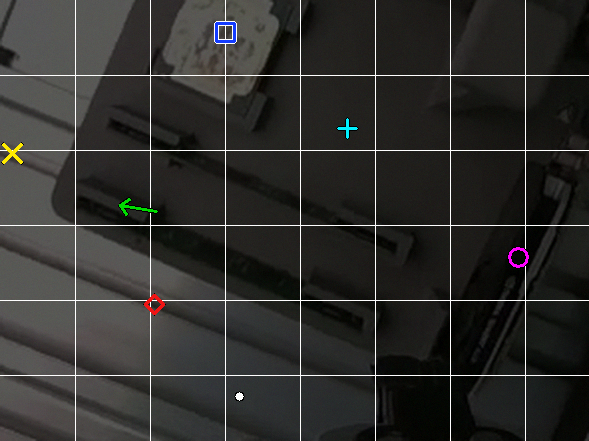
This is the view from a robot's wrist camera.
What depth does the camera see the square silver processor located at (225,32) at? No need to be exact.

Depth: 14 inches.

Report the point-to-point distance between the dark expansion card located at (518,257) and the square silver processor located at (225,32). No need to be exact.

Approximately 6 inches.

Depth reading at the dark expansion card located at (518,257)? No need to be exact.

11 inches from the camera.

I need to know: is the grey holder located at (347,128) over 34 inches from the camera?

Nope.

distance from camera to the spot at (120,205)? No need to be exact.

Around 14 inches.

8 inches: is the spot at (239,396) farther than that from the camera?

Yep.

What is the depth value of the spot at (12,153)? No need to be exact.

Approximately 15 inches.

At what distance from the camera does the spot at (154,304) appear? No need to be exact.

That's 15 inches.

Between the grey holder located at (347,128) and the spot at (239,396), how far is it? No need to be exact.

Somewhere around 5 inches.

